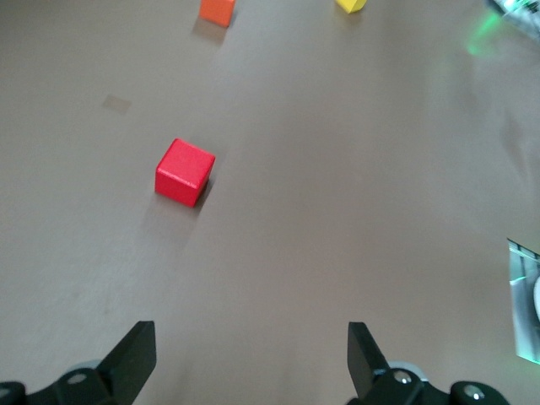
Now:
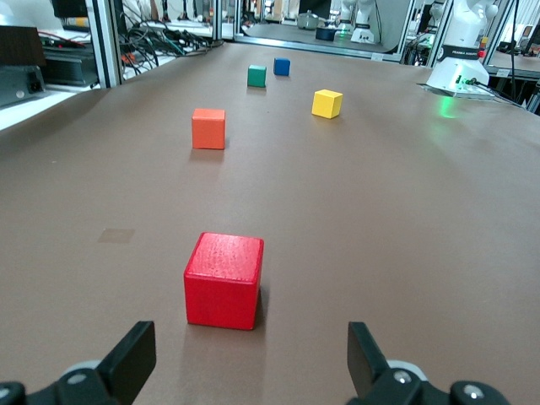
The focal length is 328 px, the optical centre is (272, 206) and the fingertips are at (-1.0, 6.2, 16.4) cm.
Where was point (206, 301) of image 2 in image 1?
[167, 186]
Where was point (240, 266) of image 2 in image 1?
[193, 173]
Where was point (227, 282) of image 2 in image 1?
[181, 182]
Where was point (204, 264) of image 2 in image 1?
[171, 164]
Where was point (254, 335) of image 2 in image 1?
[193, 210]
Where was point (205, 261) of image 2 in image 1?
[172, 162]
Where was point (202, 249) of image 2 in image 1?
[172, 153]
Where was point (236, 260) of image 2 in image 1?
[192, 168]
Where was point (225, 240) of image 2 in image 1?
[189, 150]
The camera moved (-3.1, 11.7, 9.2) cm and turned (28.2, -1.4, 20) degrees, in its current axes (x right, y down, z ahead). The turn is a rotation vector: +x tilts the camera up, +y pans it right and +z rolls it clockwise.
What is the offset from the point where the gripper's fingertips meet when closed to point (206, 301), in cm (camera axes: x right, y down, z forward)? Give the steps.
Match in image 1: (167, 186)
Lens distortion: small
Without the rotation = (167, 186) rotated by (-28.2, 1.4, -20) degrees = (193, 396)
Shift in y = 396 - 301 = 95 px
Pixels from centre = 396 - 206 = 190 px
Depth = (focal length · move down - pixels from centre · move ahead) / shift = (328 · 11.7 - 190 · 9.2) / 95 = (3837.6 - 1748) / 95 = 2089.6 / 95 = 22.0 cm
Right of the camera = (x - centre x) · depth / focal length = (206 - 272) · 22.0 / 328 = -4.4 cm
Down from the camera = (y - centre y) · depth / focal length = (301 - 206) · 22.0 / 328 = 6.4 cm
Offset = (right, down, depth) - fingertips = (-4.4, 6.4, 22.0) - (-1.0, 6.2, 16.4) = (-3.4, 0.2, 5.6) cm
Between the fingers? no
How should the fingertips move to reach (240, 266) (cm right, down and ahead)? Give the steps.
Match in image 1: (193, 173)
Lens distortion: small
Without the rotation = (193, 173) rotated by (-28.2, 1.4, -20) degrees = (217, 370)
Shift in y = 370 - 266 = 104 px
Pixels from centre = 370 - 206 = 164 px
Depth = (focal length · move down - pixels from centre · move ahead) / shift = (328 · 11.7 - 164 · 9.2) / 104 = (3837.6 - 1508.8) / 104 = 2328.8 / 104 = 22.4 cm
Right of the camera = (x - centre x) · depth / focal length = (240 - 272) · 22.4 / 328 = -2.2 cm
Down from the camera = (y - centre y) · depth / focal length = (266 - 206) · 22.4 / 328 = 4.1 cm
Offset = (right, down, depth) - fingertips = (-2.2, 4.1, 22.4) - (-1.0, 6.2, 16.4) = (-1.2, -2.1, 6.0) cm
Between the fingers? no
